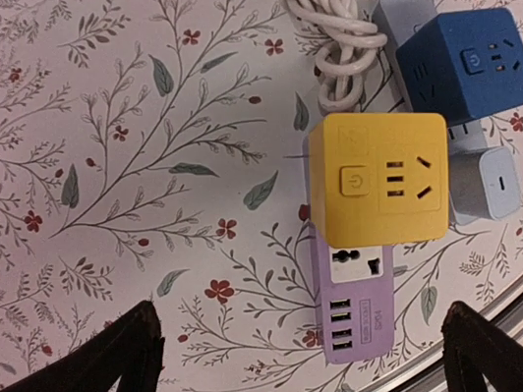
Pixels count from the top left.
After releasing the dark blue cube socket, which way in the camera image should the wrist move to get to the purple power strip, left or right?
Answer:
left
After a horizontal flip of the picture, would the purple power strip sit further to the left or right than the dark blue cube socket?
Answer:
right
Taking the top-left corner as the origin, which would have the maximum y pixel coordinate, the yellow plug cube at (378, 164) or the purple power strip?
Answer:
the purple power strip
